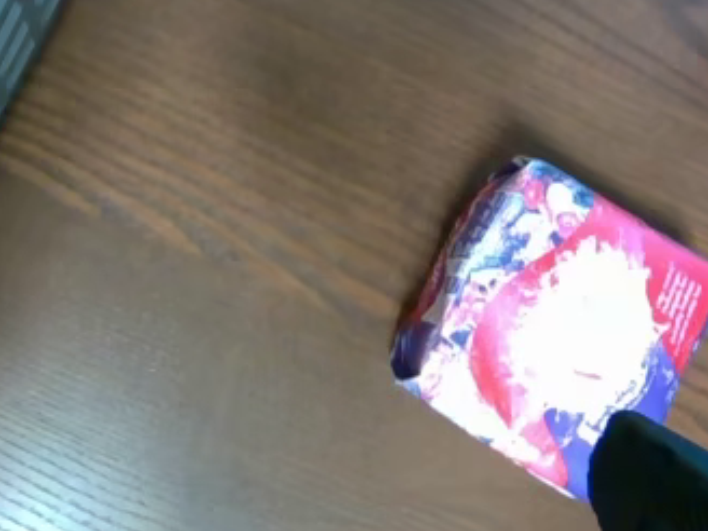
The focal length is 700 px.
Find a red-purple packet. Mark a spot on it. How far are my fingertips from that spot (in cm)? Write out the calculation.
Where the fingertips would meet: pixel (246, 450), depth ≈ 9.5 cm
Red-purple packet: pixel (553, 331), depth ≈ 32.1 cm
Forward = object depth − fingertip depth = 32.1 − 9.5 = 22.6 cm
Right of the fingertips ≈ 13.9 cm
Down from the fingertips ≈ 2.6 cm
Straight-line distance = √(forward² + right² + down²) = √(22.6² + 13.9² + 2.6²) = 26.7 cm
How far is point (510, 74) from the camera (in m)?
0.409
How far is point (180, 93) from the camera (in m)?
0.393
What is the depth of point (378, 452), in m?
0.370
